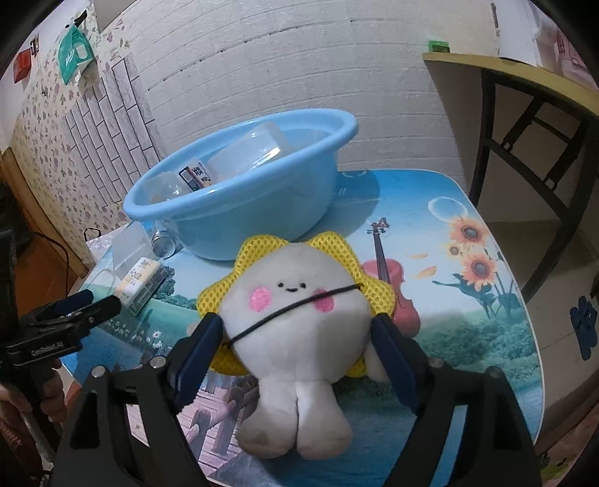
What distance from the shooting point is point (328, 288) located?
102mm

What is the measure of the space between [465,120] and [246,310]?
818 mm

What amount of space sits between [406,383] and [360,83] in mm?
690

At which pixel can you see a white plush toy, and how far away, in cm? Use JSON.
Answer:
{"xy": [296, 322], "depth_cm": 9.1}

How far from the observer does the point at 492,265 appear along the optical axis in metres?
0.146

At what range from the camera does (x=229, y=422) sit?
0.111 m

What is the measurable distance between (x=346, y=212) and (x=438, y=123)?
60.2cm

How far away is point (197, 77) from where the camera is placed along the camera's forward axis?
0.502m

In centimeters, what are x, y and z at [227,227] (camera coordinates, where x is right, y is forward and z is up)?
(-5.1, 16.4, 1.9)

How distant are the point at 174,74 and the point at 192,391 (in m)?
0.822

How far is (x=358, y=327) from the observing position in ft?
0.322

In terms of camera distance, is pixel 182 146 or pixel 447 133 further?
pixel 182 146

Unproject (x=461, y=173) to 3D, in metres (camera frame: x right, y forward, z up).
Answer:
(0.584, 0.631, 0.282)

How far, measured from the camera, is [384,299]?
114mm

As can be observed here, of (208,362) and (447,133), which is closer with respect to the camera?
(208,362)

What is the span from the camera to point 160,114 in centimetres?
58.7

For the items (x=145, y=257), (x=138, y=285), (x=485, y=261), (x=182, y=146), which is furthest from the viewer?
(x=182, y=146)

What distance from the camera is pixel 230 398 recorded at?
0.405 feet
